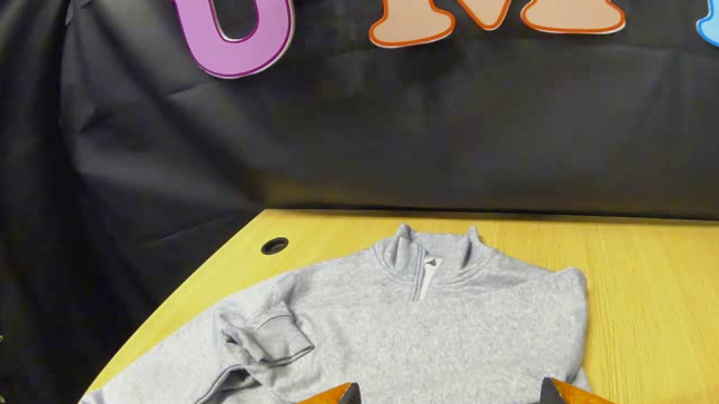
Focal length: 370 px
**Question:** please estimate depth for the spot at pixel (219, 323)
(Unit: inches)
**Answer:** 15.7 in

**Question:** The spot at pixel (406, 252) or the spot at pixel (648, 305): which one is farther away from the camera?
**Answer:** the spot at pixel (406, 252)

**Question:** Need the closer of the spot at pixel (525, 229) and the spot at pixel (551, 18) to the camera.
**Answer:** the spot at pixel (551, 18)

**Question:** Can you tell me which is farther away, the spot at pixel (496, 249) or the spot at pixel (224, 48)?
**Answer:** the spot at pixel (224, 48)

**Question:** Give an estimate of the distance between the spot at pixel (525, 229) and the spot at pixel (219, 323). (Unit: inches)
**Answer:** 18.0 in

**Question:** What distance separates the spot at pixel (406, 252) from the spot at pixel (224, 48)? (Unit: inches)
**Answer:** 19.7 in

